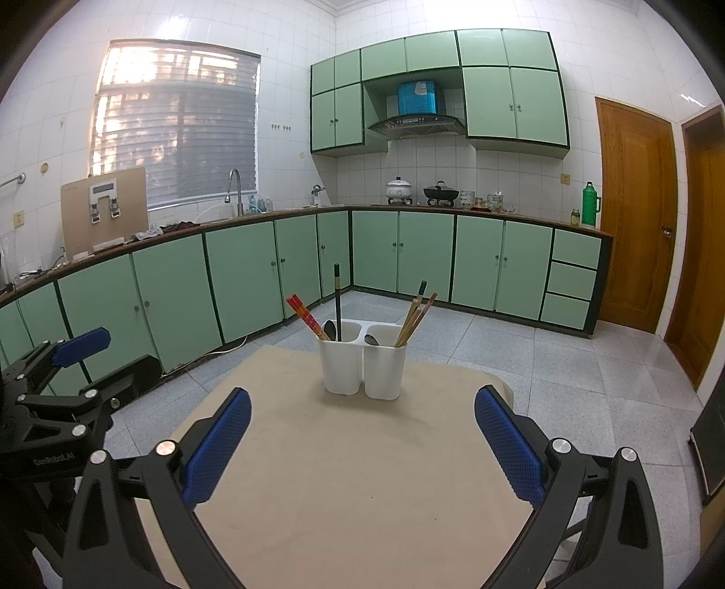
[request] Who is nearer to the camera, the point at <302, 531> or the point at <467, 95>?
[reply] Going with the point at <302, 531>.
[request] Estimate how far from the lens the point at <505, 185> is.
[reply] 2.04m or so.
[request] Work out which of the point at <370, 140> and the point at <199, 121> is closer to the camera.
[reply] The point at <199, 121>.
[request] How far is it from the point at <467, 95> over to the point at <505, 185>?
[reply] It's about 0.86m.
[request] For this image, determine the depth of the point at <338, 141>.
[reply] That's 2.28m.
